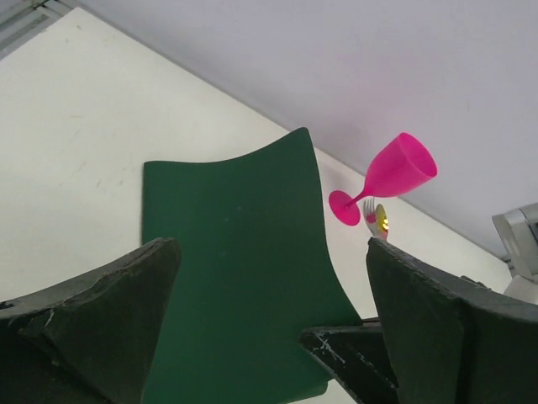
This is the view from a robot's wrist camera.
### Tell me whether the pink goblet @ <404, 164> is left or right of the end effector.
right

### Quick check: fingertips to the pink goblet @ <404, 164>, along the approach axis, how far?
26.7 cm

